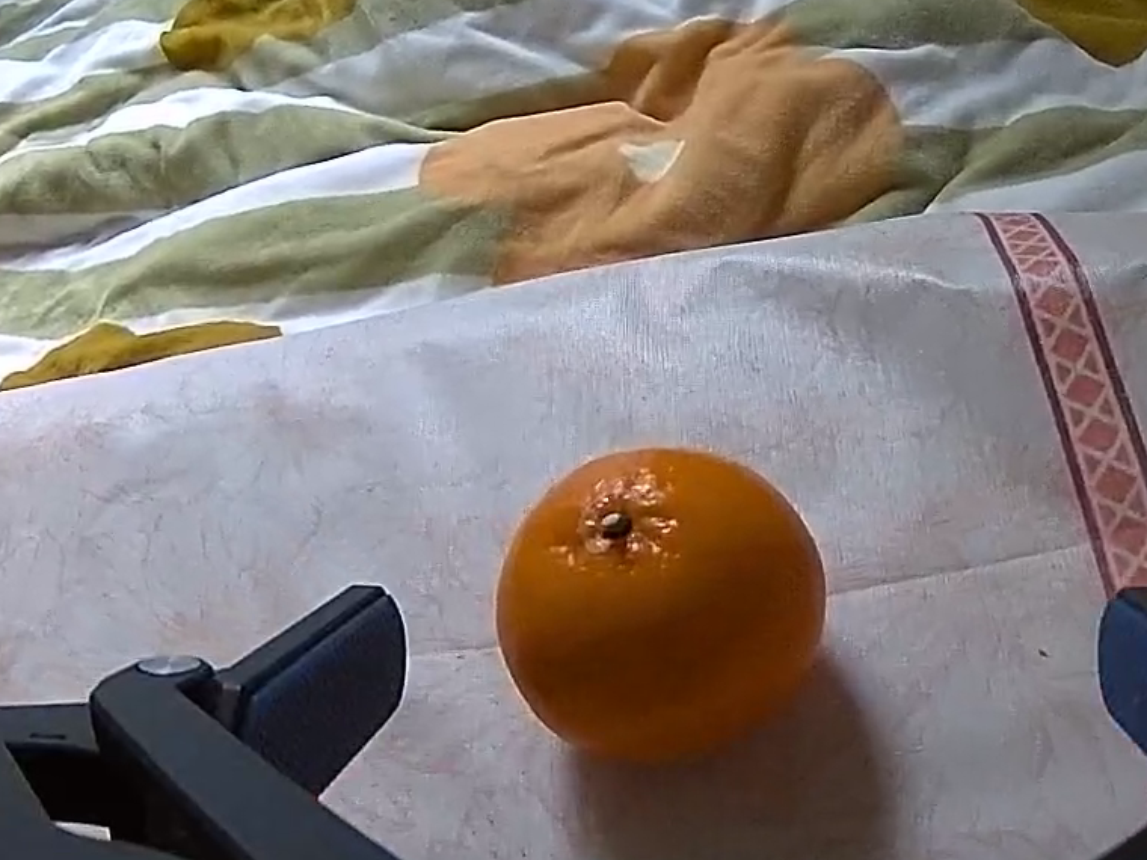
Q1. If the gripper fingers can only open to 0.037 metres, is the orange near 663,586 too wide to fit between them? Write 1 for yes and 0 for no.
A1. 1

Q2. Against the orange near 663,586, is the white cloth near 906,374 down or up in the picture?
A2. up

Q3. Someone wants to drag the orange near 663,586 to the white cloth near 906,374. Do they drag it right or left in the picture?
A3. right

